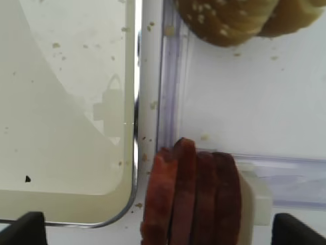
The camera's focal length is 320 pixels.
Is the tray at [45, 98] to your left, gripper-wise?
yep
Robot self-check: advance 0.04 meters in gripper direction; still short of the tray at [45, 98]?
yep
